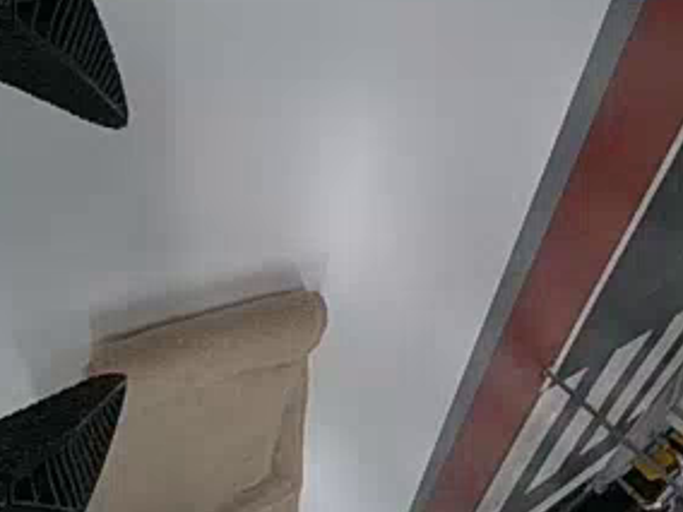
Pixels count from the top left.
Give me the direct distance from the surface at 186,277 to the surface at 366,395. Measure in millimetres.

301 millimetres

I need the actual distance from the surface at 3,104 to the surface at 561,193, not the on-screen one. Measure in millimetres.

2324 millimetres

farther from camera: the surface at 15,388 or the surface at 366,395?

the surface at 366,395

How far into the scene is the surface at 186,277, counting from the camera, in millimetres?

345 millimetres

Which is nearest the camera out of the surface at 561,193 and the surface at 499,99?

the surface at 499,99

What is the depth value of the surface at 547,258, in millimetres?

2539 millimetres

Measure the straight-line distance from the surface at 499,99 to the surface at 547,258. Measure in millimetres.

2298 millimetres

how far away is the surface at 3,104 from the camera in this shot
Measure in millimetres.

230 millimetres

